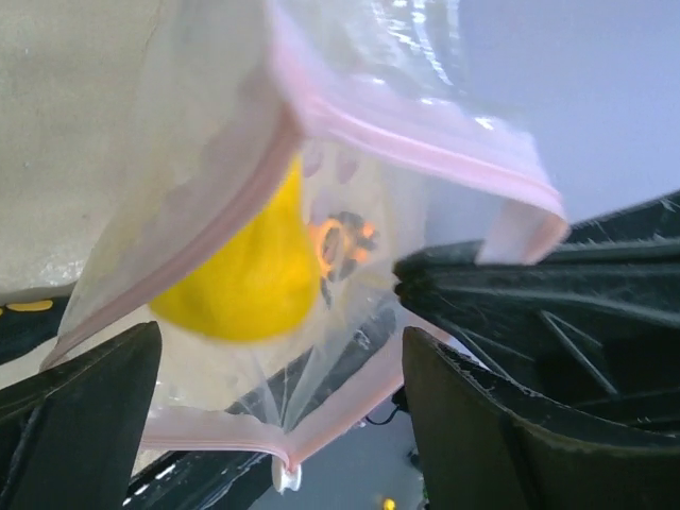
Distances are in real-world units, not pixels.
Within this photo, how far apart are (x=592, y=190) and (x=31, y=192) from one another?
0.694 meters

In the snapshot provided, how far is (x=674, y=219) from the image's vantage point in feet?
0.418

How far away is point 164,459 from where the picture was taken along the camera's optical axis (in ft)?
1.188

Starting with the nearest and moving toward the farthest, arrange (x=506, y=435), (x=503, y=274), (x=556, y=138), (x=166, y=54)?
(x=506, y=435), (x=503, y=274), (x=166, y=54), (x=556, y=138)

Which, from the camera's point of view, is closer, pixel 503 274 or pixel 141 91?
pixel 503 274

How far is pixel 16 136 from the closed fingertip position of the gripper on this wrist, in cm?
19.3

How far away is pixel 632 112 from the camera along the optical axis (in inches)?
24.95

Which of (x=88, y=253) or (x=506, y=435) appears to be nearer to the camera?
(x=506, y=435)

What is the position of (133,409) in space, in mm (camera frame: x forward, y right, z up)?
(119, -56, -42)

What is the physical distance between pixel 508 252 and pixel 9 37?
0.256m

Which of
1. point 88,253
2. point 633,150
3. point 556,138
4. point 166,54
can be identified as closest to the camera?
point 88,253

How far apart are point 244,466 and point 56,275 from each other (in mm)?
279

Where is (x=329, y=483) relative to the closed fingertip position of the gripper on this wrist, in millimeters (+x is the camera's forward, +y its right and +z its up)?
(468, 5, -284)

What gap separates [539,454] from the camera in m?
0.066

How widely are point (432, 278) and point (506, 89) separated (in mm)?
679

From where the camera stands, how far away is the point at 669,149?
624mm

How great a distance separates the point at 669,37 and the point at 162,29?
0.615 meters

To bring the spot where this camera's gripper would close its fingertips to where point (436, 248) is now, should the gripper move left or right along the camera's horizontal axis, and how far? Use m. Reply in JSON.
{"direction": "right", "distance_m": 0.044}

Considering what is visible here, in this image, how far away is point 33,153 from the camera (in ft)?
0.775

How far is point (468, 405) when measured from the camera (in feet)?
0.302

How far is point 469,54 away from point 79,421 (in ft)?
2.487

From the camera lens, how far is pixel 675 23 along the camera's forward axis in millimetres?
589

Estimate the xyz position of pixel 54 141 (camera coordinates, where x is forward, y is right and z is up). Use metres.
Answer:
(0.245, -0.161, 0.064)

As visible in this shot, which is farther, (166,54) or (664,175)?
(664,175)

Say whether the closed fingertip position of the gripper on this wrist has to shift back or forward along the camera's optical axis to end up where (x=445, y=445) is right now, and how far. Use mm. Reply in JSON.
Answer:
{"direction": "back", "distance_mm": 41}

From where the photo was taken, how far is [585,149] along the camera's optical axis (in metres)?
0.673

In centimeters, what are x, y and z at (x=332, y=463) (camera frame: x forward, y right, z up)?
(61.4, -1.2, -28.1)
